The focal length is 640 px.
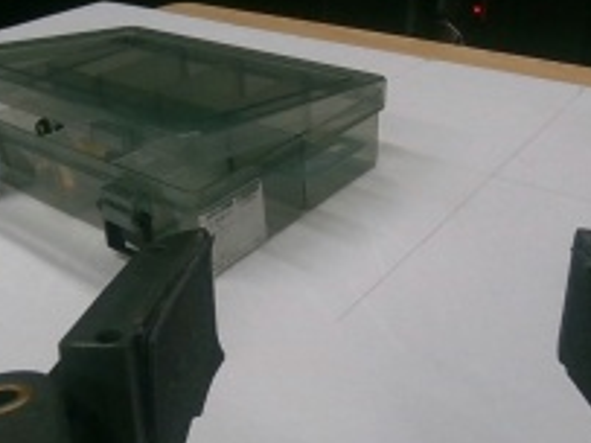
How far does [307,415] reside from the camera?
194mm

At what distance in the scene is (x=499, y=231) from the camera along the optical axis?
276 mm

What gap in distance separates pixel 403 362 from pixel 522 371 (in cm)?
4.0

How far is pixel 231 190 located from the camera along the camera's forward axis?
0.820ft

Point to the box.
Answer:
[161,120]

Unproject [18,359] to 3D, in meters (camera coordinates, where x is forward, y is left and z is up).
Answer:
(0.225, 0.096, -0.049)

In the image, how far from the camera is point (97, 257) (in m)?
0.28

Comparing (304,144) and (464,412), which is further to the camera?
(304,144)

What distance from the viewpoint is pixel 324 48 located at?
1.722 feet

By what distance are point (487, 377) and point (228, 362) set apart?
0.286 feet

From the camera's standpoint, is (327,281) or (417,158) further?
(417,158)

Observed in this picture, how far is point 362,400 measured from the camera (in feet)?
0.65

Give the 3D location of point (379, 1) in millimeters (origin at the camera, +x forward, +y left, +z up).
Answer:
(1658, -221, 566)

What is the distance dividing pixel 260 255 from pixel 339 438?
0.340 ft

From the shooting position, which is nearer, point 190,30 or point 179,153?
point 179,153

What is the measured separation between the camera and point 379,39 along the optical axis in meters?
0.61

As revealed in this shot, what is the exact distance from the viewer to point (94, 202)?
28.8 centimetres

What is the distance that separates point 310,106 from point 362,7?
1451mm
